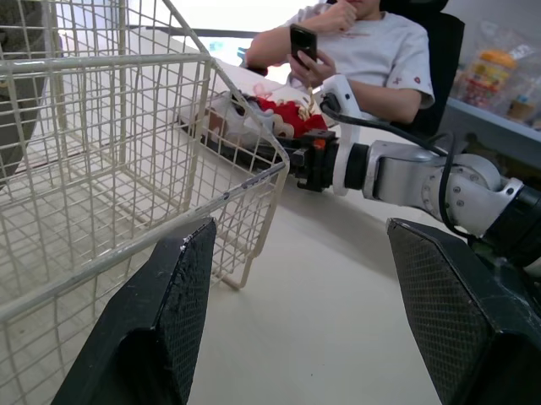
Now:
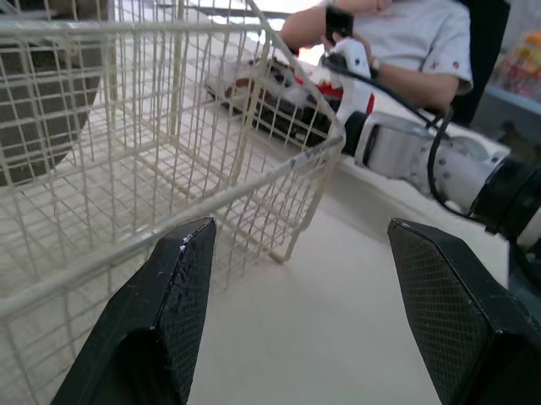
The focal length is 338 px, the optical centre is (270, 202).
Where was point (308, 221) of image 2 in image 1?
[260, 247]
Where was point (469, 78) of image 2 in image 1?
[431, 93]
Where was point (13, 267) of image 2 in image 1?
out of view
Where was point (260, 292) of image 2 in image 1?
[213, 323]
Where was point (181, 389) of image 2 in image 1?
on the gripper
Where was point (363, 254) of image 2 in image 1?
[322, 275]
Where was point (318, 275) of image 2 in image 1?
[275, 300]
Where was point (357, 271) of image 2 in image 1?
[316, 293]
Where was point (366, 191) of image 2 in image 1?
[327, 209]
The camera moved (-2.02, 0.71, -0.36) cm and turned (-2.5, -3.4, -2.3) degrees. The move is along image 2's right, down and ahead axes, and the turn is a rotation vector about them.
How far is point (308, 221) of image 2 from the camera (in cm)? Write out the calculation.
In image 1: (260, 247)
Lens distortion: small
Without the rotation = (260, 247) rotated by (2.5, 3.4, 2.3) degrees = (279, 232)
Disparity in x = 279 − 308 = -29 px
Pixels from centre = 279 − 270 = 9 px
Depth = (focal length × move right − pixels from centre × move ahead) ÷ disparity = (338 × (-2.02) − 9 × (-0.36)) ÷ (-29) = (-682.76 − (-3.24)) ÷ (-29) = -679.52 ÷ (-29) = 23.4 cm
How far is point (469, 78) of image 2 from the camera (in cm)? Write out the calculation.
In image 1: (431, 93)
Lens distortion: small
Without the rotation = (431, 93) rotated by (2.5, 3.4, 2.3) degrees = (464, 80)
Disparity in x = 464 − 469 = -5 px, too small to triangulate
Estimated depth ≈ 97.1 cm
